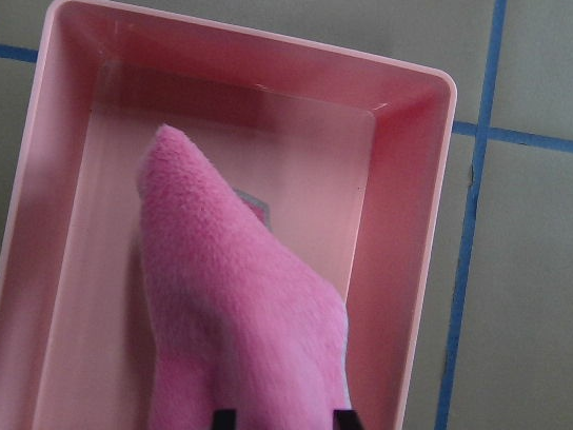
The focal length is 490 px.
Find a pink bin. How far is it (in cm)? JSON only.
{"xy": [61, 188], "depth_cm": 34.1}
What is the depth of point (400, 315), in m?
0.308
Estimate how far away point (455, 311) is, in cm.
40.2
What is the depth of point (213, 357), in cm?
20.0
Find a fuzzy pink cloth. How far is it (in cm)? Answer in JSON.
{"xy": [229, 313], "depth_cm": 19.5}
